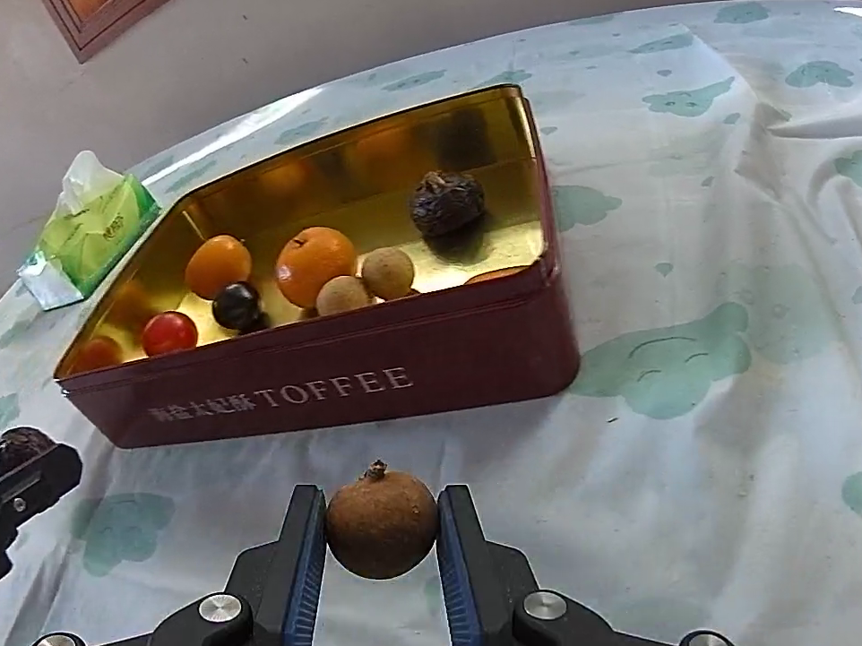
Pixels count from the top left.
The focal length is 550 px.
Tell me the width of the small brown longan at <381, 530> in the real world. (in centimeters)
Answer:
~2.5 cm
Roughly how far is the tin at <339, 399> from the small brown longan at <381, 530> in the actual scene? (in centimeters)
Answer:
~9.4 cm
